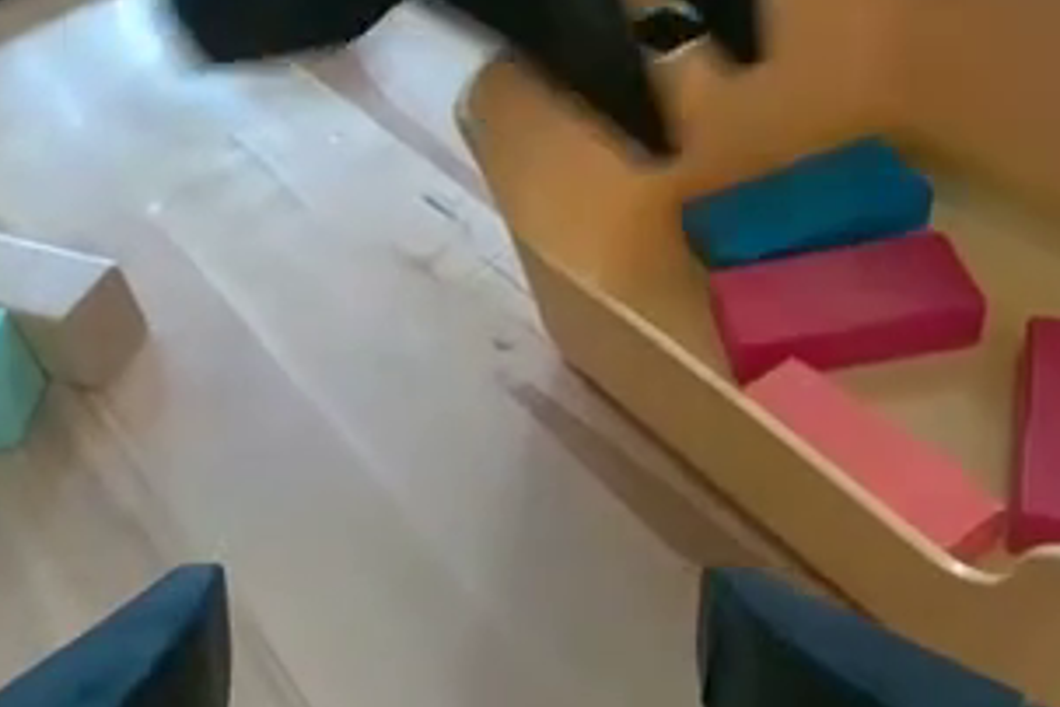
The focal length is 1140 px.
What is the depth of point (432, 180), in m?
0.389
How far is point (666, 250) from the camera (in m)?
0.328
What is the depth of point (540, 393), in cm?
31.0
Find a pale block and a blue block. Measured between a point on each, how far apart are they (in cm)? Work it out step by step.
Pale block: pixel (61, 292), depth ≈ 33.8 cm
Blue block: pixel (848, 197), depth ≈ 31.4 cm
Gap in the image plane ≈ 22.5 cm
Depth gap = 33.8 - 31.4 = 2.4 cm
Distance = sqrt(gap in the image plane^2 + depth gap^2) = sqrt(22.5^2 + 2.4^2) = 22.6 cm
